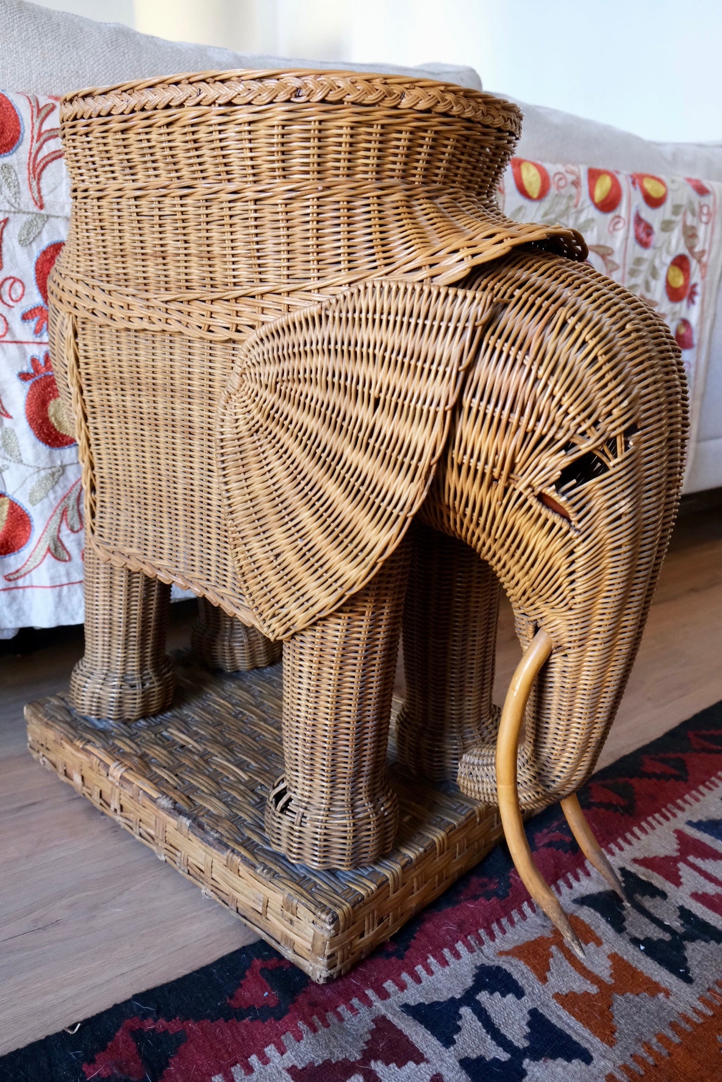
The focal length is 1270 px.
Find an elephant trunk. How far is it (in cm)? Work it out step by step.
Position in the image: (565, 503)
Edge pixels: (548, 802), (578, 270)
Size in pixels = √((578 - 548)² + (802 - 270)²) = 533 px
Physical size ≈ 33.9 cm
Depth = focal length · physical size / size in pixels = 1270 · 33.9 / 533 = 80.8 cm
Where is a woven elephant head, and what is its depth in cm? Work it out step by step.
Position in the image: (477, 476)
Edge pixels: (386, 281), (577, 788)
Size in pixels = √((577 - 386)² + (788 - 281)²) = 542 px
Physical size ≈ 35.2 cm
Depth = focal length · physical size / size in pixels = 1270 · 35.2 / 542 = 82.5 cm
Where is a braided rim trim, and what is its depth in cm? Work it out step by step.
Position in the image: (291, 93)
Edge pixels: (64, 96), (519, 109)
Size in pixels = √((519 - 64)² + (109 - 96)²) = 455 px
Physical size ≈ 29.8 cm
Depth = focal length · physical size / size in pixels = 1270 · 29.8 / 455 = 83.2 cm
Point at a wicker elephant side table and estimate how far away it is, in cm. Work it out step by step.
Position in the image: (346, 493)
Edge pixels: (307, 72), (378, 942)
Size in pixels = √((378 - 307)² + (942 - 72)²) = 873 px
Physical size ≈ 61.1 cm
Depth = focal length · physical size / size in pixels = 1270 · 61.1 / 873 = 88.9 cm
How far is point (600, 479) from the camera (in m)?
0.786
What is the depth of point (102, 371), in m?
1.016
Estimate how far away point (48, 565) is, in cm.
130.8
